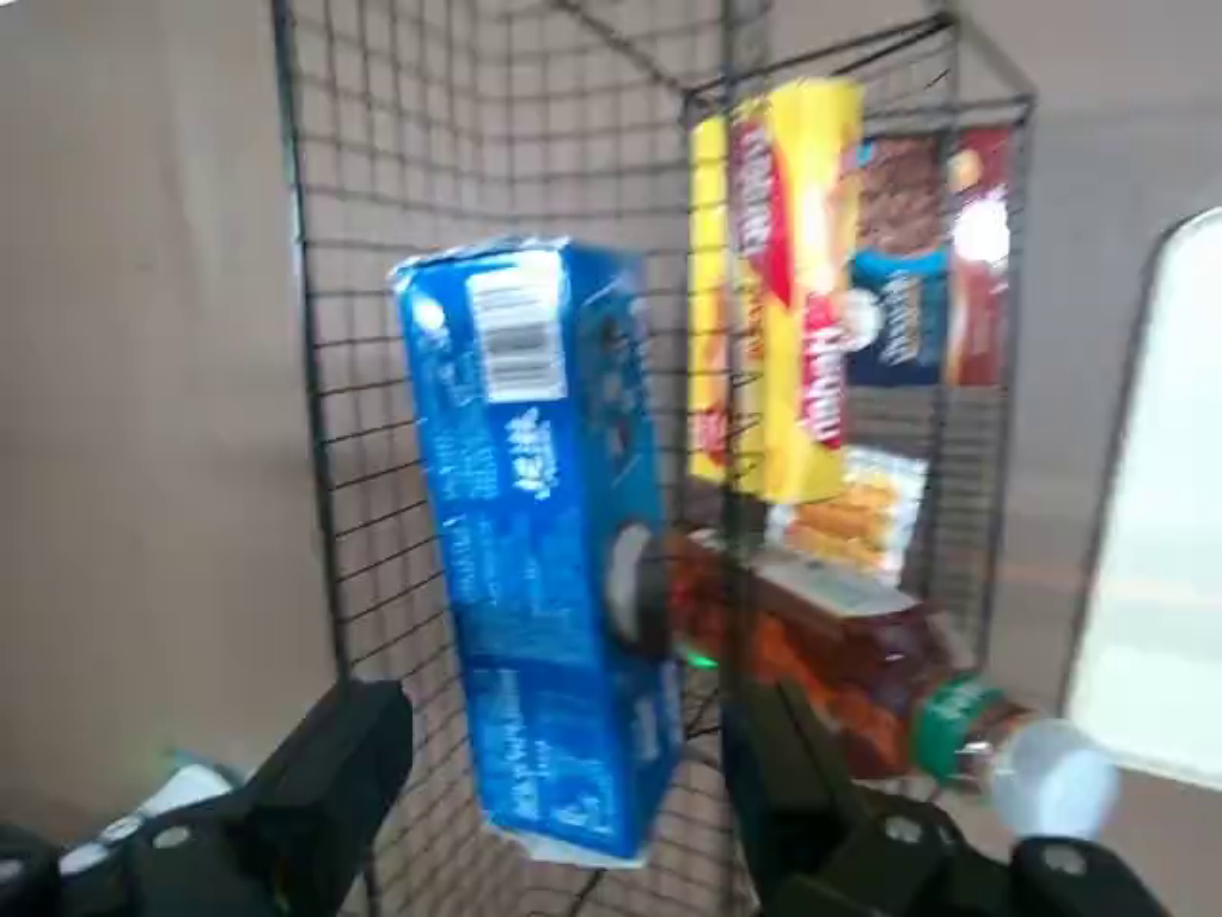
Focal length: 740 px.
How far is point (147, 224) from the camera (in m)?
0.83
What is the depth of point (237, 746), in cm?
95.4
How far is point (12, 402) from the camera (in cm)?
100.7
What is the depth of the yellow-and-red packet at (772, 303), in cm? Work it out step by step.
True span ≈ 19.5 cm
Edge pixels: (770, 501), (776, 90)
Span in the image = √((776 − 770)² + (501 − 90)²) = 411 px
Distance from the camera = focal length × true span / span in the image = 740 × 19.5 / 411 = 35.1 cm
